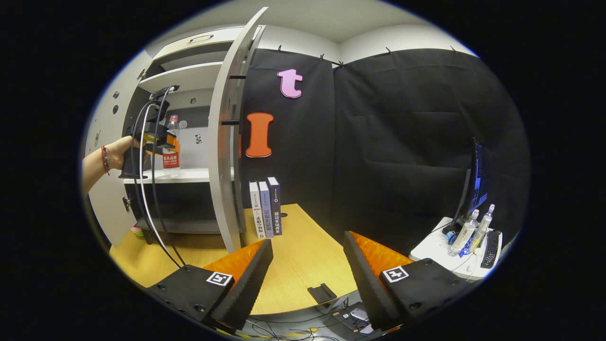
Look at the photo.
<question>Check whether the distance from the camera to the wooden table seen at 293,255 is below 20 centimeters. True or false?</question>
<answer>False.</answer>
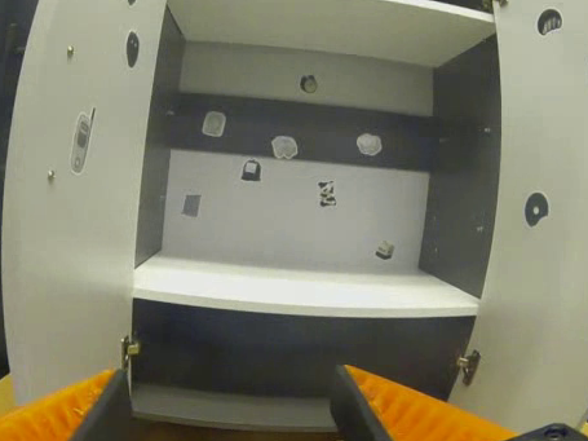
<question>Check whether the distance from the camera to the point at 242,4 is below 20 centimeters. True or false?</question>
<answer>False.</answer>
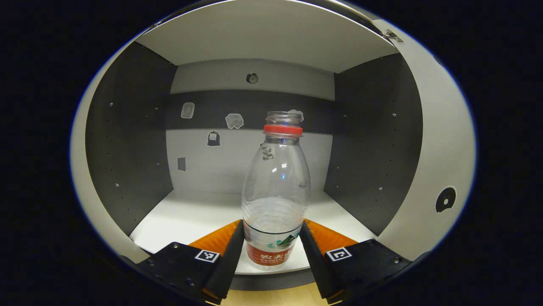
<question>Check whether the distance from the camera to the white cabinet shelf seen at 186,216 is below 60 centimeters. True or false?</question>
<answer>True.</answer>
